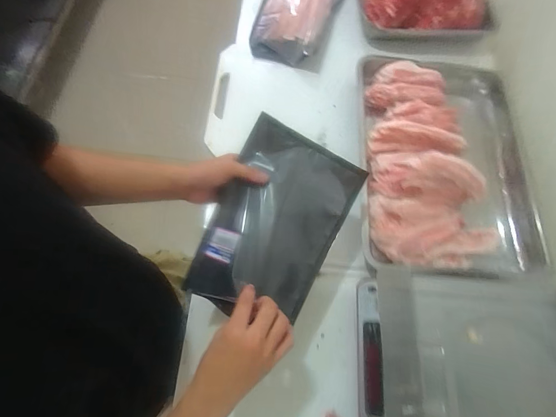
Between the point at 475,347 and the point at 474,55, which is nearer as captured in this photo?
the point at 475,347

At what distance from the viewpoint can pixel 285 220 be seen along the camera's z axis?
501 mm

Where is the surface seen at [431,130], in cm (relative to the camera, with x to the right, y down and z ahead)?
(30.4, -15.3, 62.6)

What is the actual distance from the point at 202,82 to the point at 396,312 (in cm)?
202.8

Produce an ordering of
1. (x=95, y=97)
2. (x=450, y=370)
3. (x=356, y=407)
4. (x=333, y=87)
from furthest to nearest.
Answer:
1. (x=95, y=97)
2. (x=333, y=87)
3. (x=356, y=407)
4. (x=450, y=370)

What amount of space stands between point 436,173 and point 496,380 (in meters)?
0.328

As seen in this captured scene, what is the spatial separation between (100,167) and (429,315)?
0.528m

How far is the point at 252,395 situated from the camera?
50.0 centimetres

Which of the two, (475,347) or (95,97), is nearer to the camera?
(475,347)

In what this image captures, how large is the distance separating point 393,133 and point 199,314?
0.512 m

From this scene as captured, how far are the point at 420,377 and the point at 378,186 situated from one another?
0.329 m

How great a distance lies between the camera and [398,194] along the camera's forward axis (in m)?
0.580

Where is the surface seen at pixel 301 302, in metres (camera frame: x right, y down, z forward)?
(0.035, 0.144, 0.461)

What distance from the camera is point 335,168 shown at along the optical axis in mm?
511

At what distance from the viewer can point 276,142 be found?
51.1cm

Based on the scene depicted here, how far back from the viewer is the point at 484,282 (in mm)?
486

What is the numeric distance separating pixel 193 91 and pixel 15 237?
186.1 cm

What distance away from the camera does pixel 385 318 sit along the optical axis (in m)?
0.478

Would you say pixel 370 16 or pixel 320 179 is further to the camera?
pixel 370 16

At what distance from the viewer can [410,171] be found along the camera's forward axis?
0.565 meters

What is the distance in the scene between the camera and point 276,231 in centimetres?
49.8

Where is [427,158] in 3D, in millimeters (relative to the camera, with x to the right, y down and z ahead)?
(261, -85, 549)

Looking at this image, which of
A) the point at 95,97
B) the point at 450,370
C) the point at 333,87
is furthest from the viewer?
the point at 95,97
